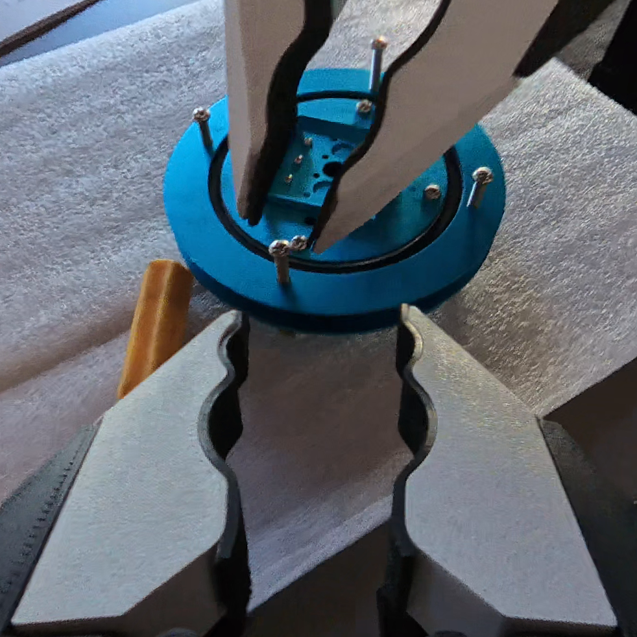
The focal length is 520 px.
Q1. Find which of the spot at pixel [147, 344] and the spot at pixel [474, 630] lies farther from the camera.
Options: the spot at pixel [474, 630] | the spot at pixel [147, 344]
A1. the spot at pixel [147, 344]

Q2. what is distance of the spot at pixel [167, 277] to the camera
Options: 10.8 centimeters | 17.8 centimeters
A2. 17.8 centimeters

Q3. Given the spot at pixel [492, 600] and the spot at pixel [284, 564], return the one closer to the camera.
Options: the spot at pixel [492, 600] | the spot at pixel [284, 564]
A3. the spot at pixel [492, 600]

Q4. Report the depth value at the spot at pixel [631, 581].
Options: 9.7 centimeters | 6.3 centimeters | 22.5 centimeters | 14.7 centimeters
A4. 6.3 centimeters

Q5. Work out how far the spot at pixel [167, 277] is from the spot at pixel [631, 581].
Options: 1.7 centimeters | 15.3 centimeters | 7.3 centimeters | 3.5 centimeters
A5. 15.3 centimeters

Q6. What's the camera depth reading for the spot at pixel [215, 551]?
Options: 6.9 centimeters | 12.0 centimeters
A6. 6.9 centimeters

